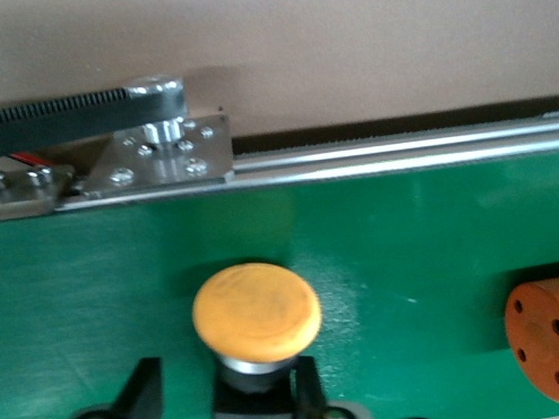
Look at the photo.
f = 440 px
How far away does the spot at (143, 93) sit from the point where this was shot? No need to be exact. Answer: 0.15 m
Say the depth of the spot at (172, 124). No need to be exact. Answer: 0.16 m
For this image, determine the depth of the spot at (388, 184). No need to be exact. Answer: 0.14 m
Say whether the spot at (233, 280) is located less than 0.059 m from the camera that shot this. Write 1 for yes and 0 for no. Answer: 0
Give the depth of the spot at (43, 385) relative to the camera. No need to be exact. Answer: 0.17 m
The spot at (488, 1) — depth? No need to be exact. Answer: 0.19 m
